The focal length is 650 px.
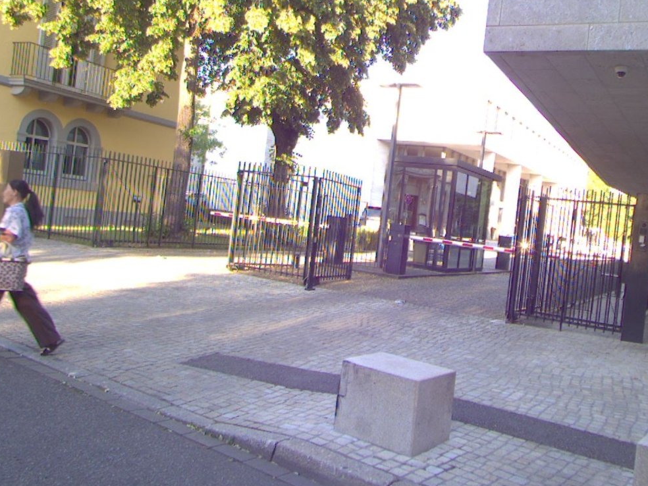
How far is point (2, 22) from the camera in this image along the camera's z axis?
64.6 feet

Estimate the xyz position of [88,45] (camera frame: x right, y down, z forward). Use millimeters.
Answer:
(-6213, -5075, 18074)

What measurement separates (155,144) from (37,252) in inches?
771

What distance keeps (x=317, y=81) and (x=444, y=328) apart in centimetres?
1442

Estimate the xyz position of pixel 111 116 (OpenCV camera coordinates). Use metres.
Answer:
(-7.13, -4.15, 23.02)

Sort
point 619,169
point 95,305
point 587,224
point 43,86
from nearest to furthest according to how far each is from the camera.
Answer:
point 95,305 < point 587,224 < point 619,169 < point 43,86

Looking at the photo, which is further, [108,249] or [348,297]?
[108,249]

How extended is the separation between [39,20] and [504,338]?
46.5 ft

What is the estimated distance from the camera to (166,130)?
25594 millimetres

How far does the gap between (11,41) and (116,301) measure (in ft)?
45.8

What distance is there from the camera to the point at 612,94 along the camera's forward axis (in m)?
7.02

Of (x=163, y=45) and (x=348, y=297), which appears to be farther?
(x=163, y=45)

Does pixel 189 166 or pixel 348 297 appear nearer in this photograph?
pixel 348 297

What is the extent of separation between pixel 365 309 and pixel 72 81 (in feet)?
55.7

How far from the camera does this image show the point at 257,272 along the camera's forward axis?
13.7 m

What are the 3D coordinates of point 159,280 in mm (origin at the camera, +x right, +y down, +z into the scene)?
(-2742, 615, 11427)

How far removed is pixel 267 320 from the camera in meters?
8.71

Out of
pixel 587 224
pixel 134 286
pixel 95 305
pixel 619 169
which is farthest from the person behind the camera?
pixel 619 169

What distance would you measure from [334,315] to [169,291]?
2.79 m

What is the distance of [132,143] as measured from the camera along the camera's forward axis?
24.3 metres

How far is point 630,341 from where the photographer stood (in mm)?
9144

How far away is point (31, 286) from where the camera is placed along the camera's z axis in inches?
235

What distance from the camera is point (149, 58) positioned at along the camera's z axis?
1780 cm
